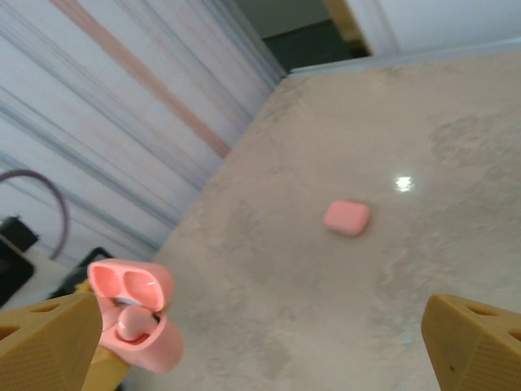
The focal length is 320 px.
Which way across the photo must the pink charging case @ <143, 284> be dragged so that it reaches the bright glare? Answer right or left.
right
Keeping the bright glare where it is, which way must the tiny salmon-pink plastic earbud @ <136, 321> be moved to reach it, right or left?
right
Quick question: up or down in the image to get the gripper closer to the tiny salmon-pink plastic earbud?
down
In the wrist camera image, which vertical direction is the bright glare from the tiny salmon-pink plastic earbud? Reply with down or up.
up
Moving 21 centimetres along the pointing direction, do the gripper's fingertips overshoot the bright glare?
No
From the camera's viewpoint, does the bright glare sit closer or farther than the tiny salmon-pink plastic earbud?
farther
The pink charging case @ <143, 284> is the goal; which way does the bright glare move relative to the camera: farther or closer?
closer
